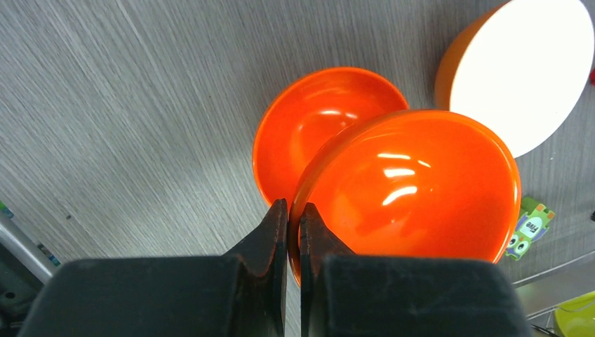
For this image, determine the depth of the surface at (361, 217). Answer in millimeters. Roughly 173 mm.
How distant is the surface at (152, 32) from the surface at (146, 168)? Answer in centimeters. Roughly 9.5 cm.
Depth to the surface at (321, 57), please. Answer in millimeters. Roughly 225 mm.
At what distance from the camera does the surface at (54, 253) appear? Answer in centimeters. Roughly 23.4 cm.
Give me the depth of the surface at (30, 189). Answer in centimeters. Roughly 21.2 cm.
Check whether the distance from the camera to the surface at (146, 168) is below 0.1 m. No.
